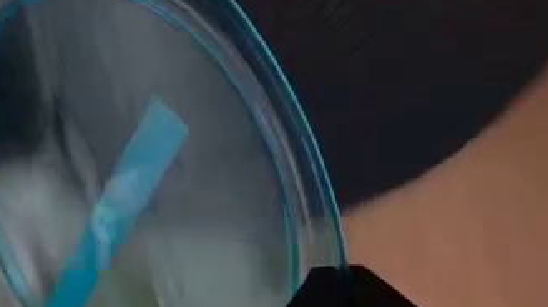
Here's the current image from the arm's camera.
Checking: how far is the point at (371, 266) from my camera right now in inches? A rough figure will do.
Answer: 8
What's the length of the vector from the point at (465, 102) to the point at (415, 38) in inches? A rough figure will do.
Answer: 1
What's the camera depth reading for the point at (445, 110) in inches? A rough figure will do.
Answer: 7
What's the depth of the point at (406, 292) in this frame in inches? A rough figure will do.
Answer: 8
